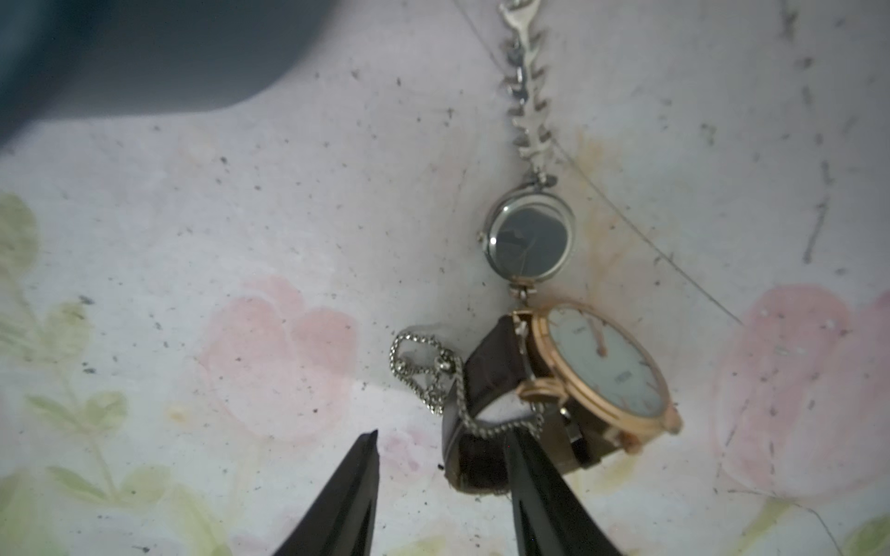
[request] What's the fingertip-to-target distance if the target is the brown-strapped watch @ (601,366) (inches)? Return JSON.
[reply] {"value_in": 2.0}
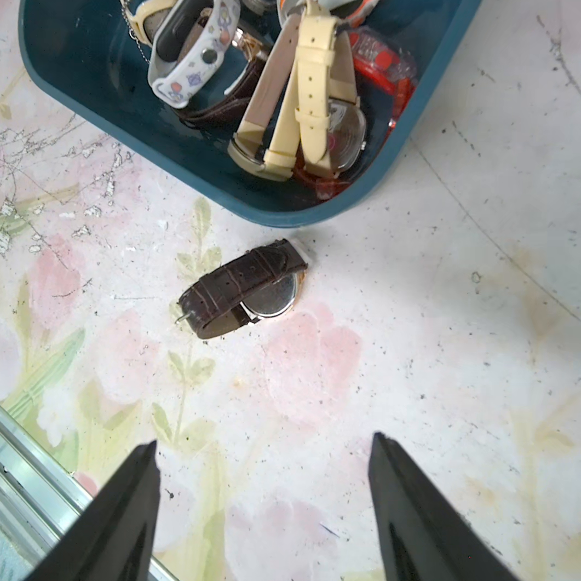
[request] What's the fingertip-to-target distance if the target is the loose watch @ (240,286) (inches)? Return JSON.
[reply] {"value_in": 3.3}
